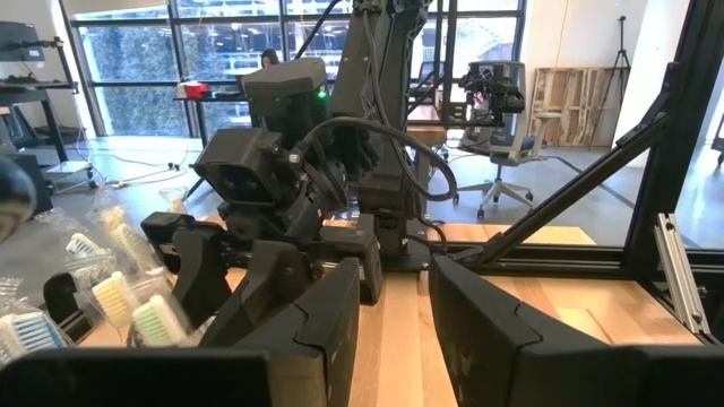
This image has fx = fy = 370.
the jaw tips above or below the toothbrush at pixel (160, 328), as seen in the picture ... Above.
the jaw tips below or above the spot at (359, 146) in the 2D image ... Below.
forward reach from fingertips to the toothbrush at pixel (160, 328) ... 5.2 cm.
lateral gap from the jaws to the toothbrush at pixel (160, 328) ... Left by 11.2 cm.
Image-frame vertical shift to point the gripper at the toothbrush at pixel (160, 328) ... Down.
